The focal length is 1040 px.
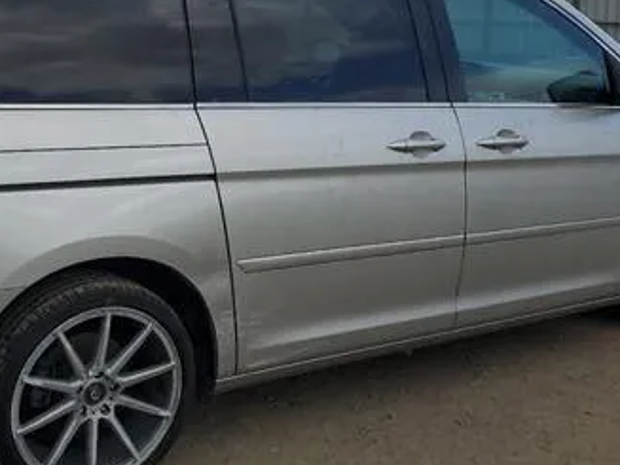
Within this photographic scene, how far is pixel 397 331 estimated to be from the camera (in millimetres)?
3944

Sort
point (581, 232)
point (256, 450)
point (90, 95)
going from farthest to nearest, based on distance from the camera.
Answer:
point (581, 232)
point (256, 450)
point (90, 95)

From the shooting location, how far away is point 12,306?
2977 mm

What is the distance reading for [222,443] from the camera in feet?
12.3

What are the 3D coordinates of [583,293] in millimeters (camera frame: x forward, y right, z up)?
(4558, 1138, -249)

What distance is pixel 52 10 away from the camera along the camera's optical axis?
10.2ft

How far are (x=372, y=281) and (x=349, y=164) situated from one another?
45cm

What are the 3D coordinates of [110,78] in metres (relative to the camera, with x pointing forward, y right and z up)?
(3.18, -0.62, 0.48)

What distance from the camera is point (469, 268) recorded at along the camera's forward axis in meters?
4.06

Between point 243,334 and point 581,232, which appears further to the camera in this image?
point 581,232

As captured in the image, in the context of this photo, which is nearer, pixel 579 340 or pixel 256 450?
pixel 256 450

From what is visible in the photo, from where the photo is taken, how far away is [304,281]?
141 inches

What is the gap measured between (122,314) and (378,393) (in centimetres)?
139

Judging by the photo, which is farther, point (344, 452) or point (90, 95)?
point (344, 452)

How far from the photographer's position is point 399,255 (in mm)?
3818

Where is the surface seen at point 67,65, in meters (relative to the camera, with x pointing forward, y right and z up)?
(3.10, -0.74, 0.51)

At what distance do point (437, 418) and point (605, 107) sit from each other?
1.51 metres

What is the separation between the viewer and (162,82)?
3.28 m

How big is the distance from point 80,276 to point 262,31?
3.53 feet

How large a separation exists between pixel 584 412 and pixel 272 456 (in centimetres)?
126

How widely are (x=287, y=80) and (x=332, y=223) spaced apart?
0.51 metres

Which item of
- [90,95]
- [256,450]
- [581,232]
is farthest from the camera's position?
[581,232]

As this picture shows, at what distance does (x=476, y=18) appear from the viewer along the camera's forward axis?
171 inches
